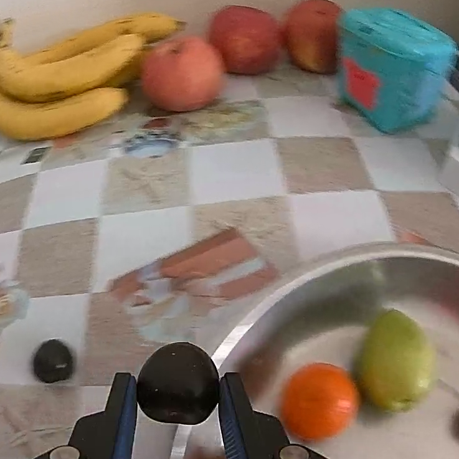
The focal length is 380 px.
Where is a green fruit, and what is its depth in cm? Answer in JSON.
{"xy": [395, 359], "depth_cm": 14.9}
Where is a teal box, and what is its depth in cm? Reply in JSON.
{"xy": [392, 69], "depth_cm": 20.8}
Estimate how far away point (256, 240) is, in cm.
23.2
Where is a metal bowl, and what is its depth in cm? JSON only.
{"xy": [299, 287], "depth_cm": 17.9}
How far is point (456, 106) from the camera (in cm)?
26.4
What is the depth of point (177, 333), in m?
0.215
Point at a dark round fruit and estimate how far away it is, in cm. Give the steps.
Position in the image: (178, 393)
Opposite edges: (175, 424), (181, 342)
Apparent size = √((181 - 175)² + (424 - 342)²) = 82 px
Real size ≈ 2.7 cm
Distance from the camera = focal length × real size / apparent size = 380 × 2.7 / 82 = 12.5 cm
